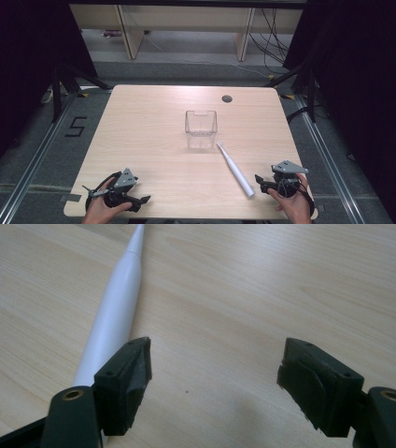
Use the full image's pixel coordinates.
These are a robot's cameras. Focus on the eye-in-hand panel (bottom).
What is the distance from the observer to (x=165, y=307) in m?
0.172

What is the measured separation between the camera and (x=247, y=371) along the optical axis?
0.479ft

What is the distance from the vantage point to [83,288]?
0.178 m

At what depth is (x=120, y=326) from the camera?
0.473 ft

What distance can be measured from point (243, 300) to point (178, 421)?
0.113 meters

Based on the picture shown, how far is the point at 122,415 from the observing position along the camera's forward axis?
0.215 ft

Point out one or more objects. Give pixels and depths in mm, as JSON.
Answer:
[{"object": "toothbrush", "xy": [116, 308], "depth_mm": 148}]

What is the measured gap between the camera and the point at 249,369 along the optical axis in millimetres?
147

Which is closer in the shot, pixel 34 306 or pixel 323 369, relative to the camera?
pixel 323 369

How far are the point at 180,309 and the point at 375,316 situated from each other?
171mm

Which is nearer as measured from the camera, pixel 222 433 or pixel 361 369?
pixel 222 433

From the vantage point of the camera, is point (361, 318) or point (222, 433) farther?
point (361, 318)

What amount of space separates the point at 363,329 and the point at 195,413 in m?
0.156

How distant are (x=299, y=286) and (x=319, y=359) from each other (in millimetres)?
141

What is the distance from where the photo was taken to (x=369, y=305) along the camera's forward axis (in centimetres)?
18.2

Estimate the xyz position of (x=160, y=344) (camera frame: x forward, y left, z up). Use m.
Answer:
(0.154, 0.028, -0.007)

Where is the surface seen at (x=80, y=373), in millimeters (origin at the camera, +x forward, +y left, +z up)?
(130, 75, -24)

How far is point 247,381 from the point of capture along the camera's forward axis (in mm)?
142
